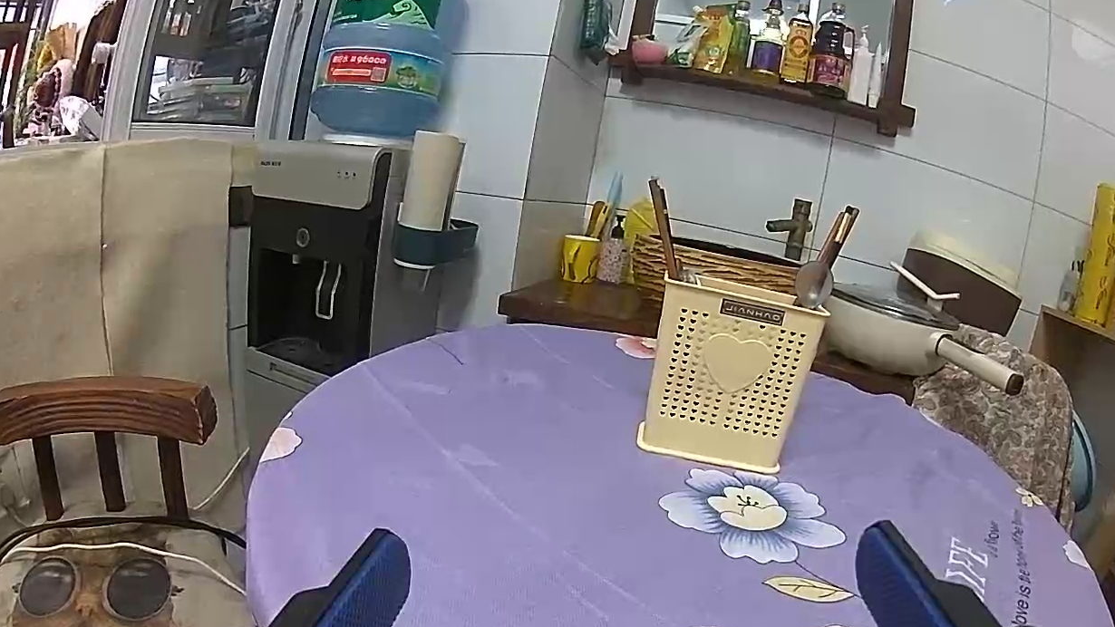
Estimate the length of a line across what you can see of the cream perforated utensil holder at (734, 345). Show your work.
Real span ≈ 13.0 cm
Opposite edges: (655, 359), (801, 389)
Apparent span = √((801 - 655)² + (389 - 359)²) = 149 px
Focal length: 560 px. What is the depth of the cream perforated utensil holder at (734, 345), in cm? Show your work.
Distance from the camera = focal length × real span / apparent span = 560 × 13.0 / 149 = 48.9 cm
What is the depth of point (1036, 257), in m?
1.21
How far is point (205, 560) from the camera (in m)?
0.35
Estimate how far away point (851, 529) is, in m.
0.41
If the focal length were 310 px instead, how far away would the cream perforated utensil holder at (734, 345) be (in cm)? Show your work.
Distance from the camera = focal length × real span / apparent span = 310 × 13.0 / 149 = 27.0 cm
